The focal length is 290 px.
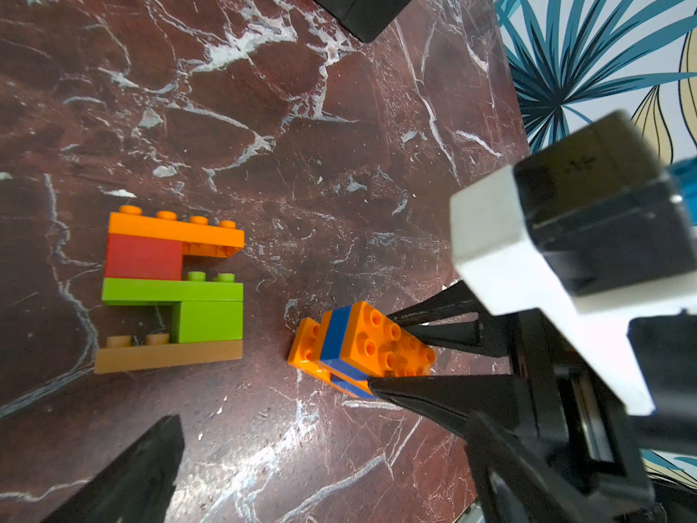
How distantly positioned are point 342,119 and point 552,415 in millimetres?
255

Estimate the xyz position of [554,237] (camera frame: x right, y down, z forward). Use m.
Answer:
(0.046, -0.005, 0.071)

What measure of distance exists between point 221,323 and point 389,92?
297mm

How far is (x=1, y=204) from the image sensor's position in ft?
0.405

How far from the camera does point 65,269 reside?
13.5 centimetres

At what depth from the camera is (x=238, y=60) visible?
0.216 metres

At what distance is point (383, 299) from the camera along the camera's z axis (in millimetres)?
274

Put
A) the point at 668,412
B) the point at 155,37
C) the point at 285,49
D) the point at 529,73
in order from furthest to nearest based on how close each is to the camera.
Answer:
1. the point at 529,73
2. the point at 285,49
3. the point at 155,37
4. the point at 668,412

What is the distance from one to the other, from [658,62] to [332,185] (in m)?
0.579

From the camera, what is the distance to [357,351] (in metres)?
0.157

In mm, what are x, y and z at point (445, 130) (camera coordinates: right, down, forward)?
(125, -161, 396)

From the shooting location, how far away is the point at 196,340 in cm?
14.0

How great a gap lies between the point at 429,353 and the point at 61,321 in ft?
0.661

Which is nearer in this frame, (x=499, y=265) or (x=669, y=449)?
(x=499, y=265)

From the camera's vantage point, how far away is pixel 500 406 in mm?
125

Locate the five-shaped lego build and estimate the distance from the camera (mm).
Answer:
(173, 290), 137 mm

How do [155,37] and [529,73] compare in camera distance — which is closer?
[155,37]

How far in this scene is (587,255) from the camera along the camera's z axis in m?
0.073
